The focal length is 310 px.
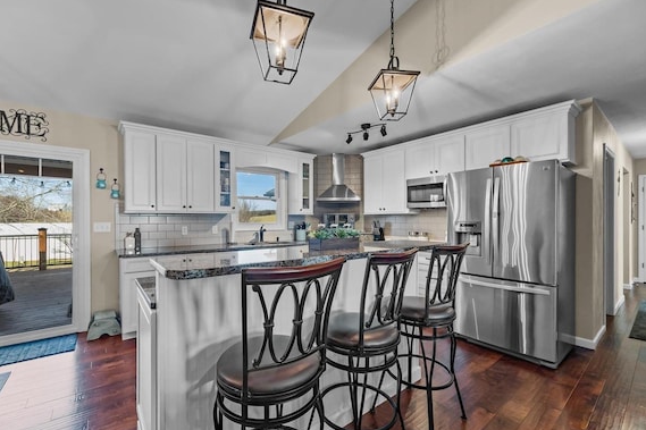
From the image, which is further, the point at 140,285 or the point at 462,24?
the point at 462,24

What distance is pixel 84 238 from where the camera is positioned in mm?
3381

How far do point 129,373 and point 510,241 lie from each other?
3.60 m

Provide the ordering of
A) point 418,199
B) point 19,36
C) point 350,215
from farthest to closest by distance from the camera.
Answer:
point 350,215, point 418,199, point 19,36

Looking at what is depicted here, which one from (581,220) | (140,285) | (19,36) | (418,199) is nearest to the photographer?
(140,285)

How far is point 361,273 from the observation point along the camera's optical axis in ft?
6.87

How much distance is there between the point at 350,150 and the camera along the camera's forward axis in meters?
5.30

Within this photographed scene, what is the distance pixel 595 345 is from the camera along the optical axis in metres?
3.20

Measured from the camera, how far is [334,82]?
3.77 metres

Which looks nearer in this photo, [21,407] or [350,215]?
[21,407]

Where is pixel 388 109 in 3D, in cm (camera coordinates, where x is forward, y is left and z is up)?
(218, -45, 73)

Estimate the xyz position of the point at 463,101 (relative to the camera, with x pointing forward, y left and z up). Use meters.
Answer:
(3.26, -1.42, 1.16)

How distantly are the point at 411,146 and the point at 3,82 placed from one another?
4.63 m

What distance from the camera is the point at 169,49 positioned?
2904mm

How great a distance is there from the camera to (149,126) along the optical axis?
3537 millimetres

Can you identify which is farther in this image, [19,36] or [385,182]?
[385,182]

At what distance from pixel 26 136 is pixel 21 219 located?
2.88 ft

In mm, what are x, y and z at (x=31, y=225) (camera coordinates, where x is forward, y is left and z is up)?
(3170, 3157, -110)

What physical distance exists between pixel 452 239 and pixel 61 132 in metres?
4.50

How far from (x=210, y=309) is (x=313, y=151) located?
4.27 metres

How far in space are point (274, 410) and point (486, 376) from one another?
1.91 m

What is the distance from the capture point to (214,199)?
13.5 ft

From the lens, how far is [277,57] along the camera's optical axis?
5.48 feet
